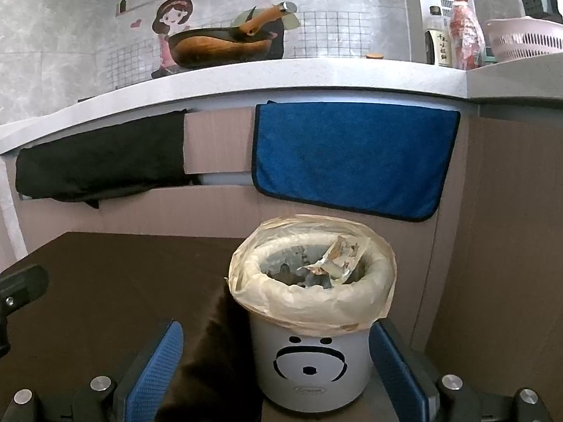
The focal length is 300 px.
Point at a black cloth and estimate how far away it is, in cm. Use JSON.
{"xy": [104, 166], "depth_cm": 59.0}
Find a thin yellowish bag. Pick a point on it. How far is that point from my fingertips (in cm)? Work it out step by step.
Where the fingertips would meet: pixel (278, 324), depth ≈ 12.9 cm
Thin yellowish bag: pixel (312, 297), depth ≈ 37.5 cm
Forward = object depth − fingertip depth = 37.5 − 12.9 = 24.6 cm
Right of the fingertips ≈ 4.5 cm
Down from the fingertips ≈ 3.4 cm
Total distance = √(forward² + right² + down²) = √(24.6² + 4.5² + 3.4²) = 25.2 cm
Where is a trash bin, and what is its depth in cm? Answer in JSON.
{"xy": [314, 340], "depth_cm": 39.8}
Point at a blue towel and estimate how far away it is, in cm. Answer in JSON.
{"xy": [355, 157], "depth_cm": 50.0}
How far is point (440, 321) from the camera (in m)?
0.58
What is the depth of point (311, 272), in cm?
51.8
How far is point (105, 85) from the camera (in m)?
1.08
